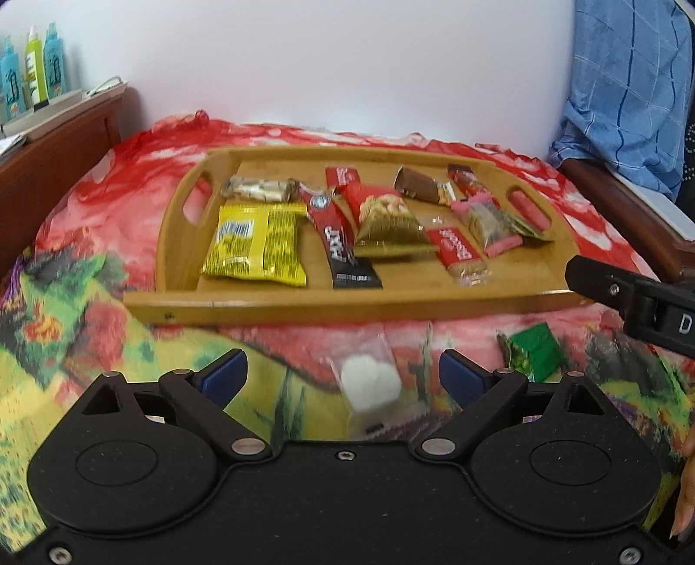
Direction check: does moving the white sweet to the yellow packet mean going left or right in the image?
left
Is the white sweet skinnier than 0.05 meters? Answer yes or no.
Yes.
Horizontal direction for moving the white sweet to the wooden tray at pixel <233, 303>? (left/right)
left
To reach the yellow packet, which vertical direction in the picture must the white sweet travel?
up
